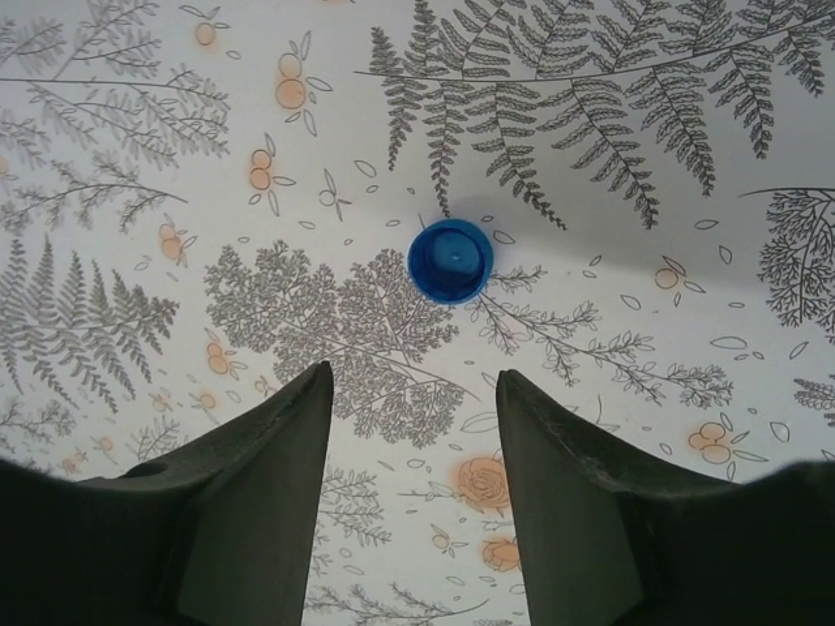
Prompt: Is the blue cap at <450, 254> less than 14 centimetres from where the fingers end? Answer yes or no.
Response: Yes.

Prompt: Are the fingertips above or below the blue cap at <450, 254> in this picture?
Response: Below.

